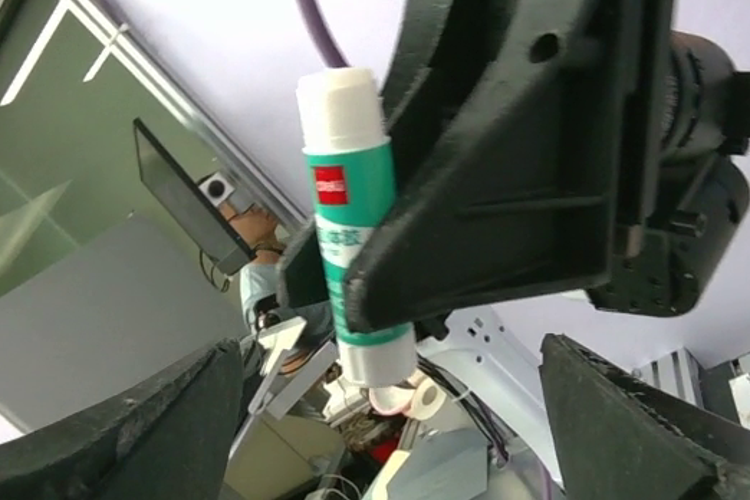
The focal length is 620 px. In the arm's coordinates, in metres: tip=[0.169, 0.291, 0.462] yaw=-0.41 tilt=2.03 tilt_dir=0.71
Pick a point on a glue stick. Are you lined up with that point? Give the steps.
Glue stick: at (352, 246)
Where the gripper would land if lowered vertically: (390, 344)
Error right in the picture ~ 0.011 m (as if seen from straight overhead; perspective puts the point's pixel left of the landing spot)
Error up in the picture ~ -0.002 m
Picture right, in the arm's axes = (cos(yaw), sin(yaw)) = (cos(-0.41), sin(-0.41)) = (0.917, -0.399)
Picture up, in the arm's axes = (-sin(yaw), cos(yaw)) = (0.399, 0.917)
Move = error right * picture right + error up * picture up = 0.011 * (0.917, -0.399) + (-0.002) * (0.399, 0.917) = (0.009, -0.006) m
New position = tip + move = (0.169, 0.291) + (0.009, -0.006) = (0.178, 0.285) m
Length of the move = sqrt(0.009**2 + (-0.006)**2) = 0.011 m
Lined up (within 0.02 m)? 0.011 < 0.02, so yes
